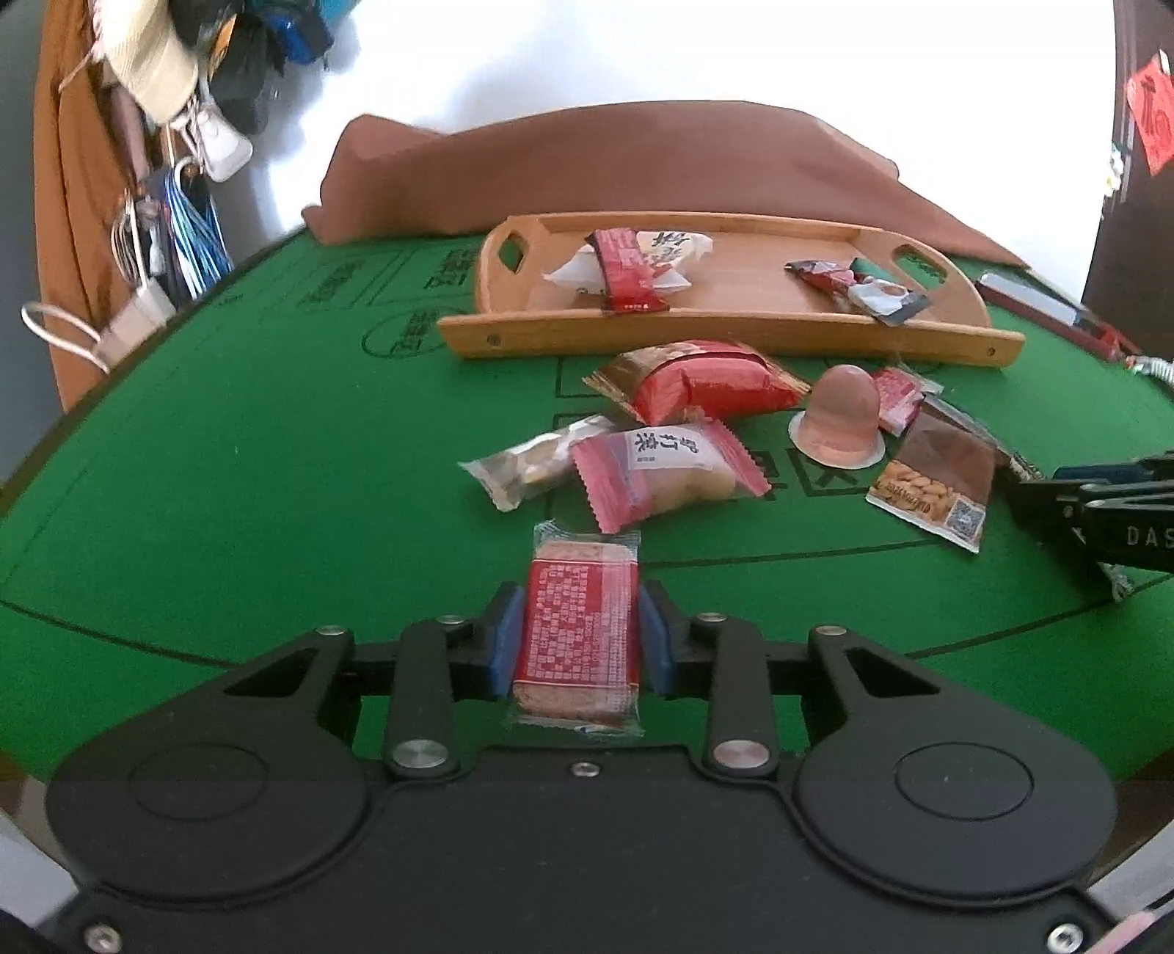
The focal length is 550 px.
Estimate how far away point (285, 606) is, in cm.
18.0
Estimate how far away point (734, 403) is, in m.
0.23
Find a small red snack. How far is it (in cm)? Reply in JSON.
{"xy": [679, 382], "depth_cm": 22.5}
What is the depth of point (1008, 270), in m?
0.49
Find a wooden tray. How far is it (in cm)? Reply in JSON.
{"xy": [743, 296], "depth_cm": 35.9}
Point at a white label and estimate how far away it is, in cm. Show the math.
Position in the image: (654, 448)
Edge pixels: (628, 448), (715, 448)
Span in pixels = 715 − 628 = 87 px
Physical span ≈ 3.4 cm
Depth = focal length × physical span ÷ span in pixels = 550 × 3.4 ÷ 87 = 21.5 cm
